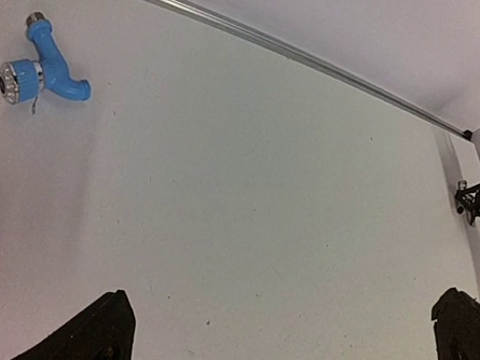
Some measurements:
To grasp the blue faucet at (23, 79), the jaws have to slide left.
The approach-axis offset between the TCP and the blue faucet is 189 millimeters.
